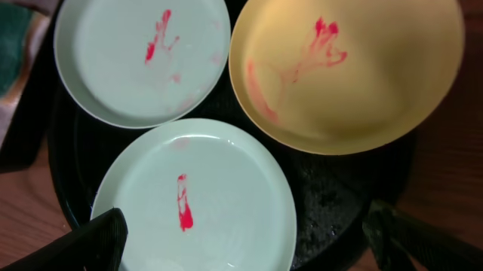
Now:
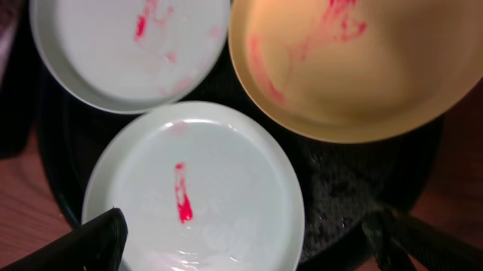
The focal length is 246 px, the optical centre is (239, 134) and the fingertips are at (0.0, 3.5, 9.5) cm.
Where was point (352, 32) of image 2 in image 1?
[335, 60]
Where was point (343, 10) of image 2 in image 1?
[327, 41]
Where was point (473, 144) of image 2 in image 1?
[443, 157]
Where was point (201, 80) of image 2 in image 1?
[203, 99]
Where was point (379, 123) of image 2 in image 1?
[361, 137]
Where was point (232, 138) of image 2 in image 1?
[231, 151]
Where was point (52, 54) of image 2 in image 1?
[69, 74]
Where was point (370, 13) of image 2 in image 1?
[349, 44]
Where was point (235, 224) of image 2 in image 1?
[232, 232]
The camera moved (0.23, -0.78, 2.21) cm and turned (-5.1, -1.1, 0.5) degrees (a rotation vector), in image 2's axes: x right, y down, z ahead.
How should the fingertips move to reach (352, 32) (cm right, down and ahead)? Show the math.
Same point in image 1: (335, 60)
Lens distortion: small
Without the rotation = (335, 60) rotated by (5.1, 1.1, -0.5) degrees = (343, 34)
Parallax in x = 343 - 352 = -9 px, too small to triangulate
Depth by eye ≈ 19.7 cm
Right of the camera = (x - centre x) · depth / focal length = (352 - 239) · 19.7 / 246 = 9.0 cm
Down from the camera = (y - centre y) · depth / focal length = (32 - 134) · 19.7 / 246 = -8.2 cm
From the fingertips = (right, down, depth) - fingertips = (9.0, -8.2, 19.7) - (0.0, 3.5, 9.5) = (9.0, -11.7, 10.2) cm
Between the fingers? no
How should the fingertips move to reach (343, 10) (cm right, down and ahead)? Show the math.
Same point in image 1: (327, 41)
Lens distortion: small
Without the rotation = (327, 41) rotated by (5.1, 1.1, -0.5) degrees = (335, 13)
Parallax in x = 335 - 343 = -8 px, too small to triangulate
Depth by eye ≈ 19.8 cm
Right of the camera ≈ 8.5 cm
Down from the camera ≈ -10.1 cm
From the fingertips = (right, down, depth) - fingertips = (8.5, -10.1, 19.8) - (0.0, 3.5, 9.5) = (8.5, -13.6, 10.3) cm
Between the fingers? no
